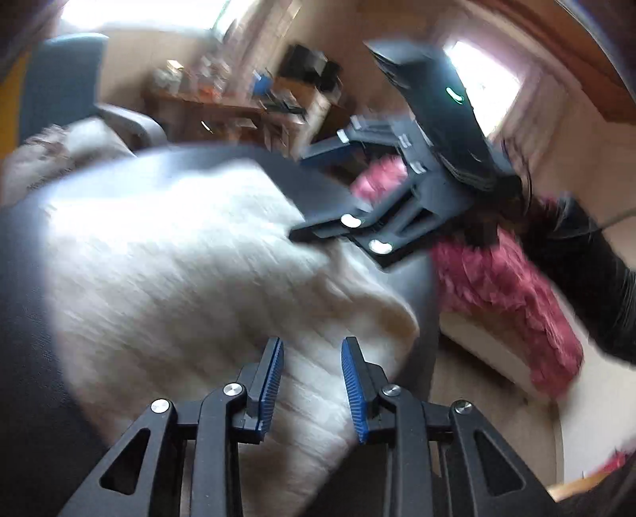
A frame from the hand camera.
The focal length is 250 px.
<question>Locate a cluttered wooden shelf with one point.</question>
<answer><223, 107></answer>
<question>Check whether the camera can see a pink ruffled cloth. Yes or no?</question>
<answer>yes</answer>
